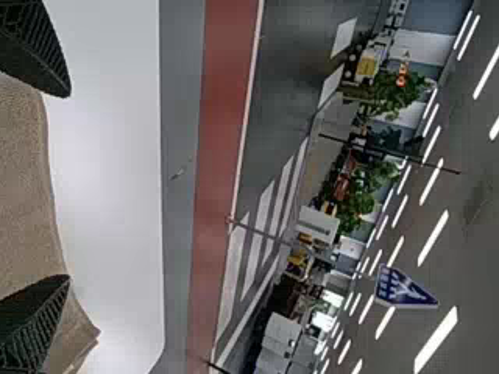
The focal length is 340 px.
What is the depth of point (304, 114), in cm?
572.2
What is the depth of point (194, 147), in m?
2.456
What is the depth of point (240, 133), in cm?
324.0
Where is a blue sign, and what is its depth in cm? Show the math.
Pixel: (404, 293)
Edge pixels: (376, 283), (433, 297)
Span in pixels = sqrt((433 - 376)^2 + (297 - 283)^2) = 59 px
Physical span ≈ 49.0 cm
Depth = focal length * physical span / span in pixels = 340 * 49.0 / 59 = 282.4 cm
